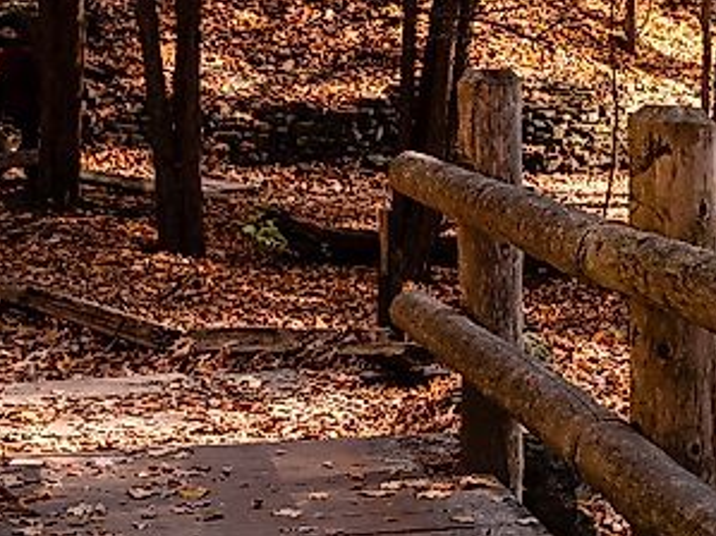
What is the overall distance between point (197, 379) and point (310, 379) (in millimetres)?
617

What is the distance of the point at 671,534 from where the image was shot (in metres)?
4.45

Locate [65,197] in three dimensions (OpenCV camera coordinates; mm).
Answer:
(-2584, -630, 15528)

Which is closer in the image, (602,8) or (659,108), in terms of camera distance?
(659,108)

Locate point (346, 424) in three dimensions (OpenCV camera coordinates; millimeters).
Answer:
(-56, 791, 8627)

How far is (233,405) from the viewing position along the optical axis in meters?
8.93

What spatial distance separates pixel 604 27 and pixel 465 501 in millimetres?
21462

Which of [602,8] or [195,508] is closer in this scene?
[195,508]

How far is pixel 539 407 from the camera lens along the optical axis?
5.54m

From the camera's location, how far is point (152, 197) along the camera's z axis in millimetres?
16639

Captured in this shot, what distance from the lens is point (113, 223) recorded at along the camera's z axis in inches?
597

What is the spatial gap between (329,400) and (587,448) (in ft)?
13.7

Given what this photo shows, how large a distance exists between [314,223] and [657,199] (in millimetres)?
10245

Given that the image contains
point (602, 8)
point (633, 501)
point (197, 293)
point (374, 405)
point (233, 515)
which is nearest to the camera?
point (633, 501)

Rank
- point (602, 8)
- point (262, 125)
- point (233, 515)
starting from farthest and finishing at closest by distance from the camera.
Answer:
point (602, 8) → point (262, 125) → point (233, 515)

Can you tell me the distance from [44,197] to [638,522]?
1141 centimetres

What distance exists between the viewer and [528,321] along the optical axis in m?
13.2

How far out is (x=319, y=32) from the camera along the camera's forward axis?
23398mm

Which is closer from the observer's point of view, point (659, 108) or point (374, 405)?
point (659, 108)

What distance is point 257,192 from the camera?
59.0ft

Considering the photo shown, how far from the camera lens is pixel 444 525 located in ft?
19.7

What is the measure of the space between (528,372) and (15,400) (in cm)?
379

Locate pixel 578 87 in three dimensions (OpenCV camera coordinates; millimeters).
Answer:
(3079, -2532, 23604)
